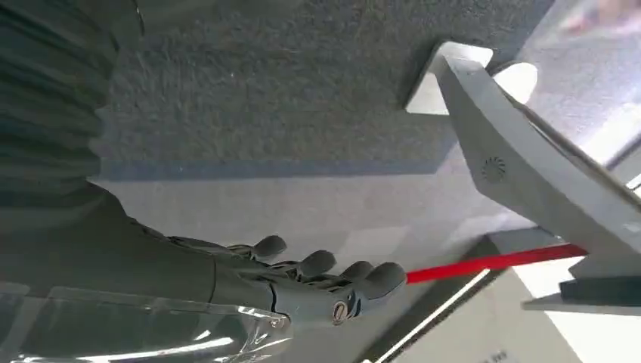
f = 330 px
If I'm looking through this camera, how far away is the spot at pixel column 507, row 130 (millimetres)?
1104 mm

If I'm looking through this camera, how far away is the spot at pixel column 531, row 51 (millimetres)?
1491 mm

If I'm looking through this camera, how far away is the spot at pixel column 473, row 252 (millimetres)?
3238 mm

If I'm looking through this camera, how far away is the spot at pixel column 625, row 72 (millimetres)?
1822 mm

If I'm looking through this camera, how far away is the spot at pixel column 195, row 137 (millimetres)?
1301 mm

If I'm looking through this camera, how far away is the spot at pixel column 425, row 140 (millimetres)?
1755 mm

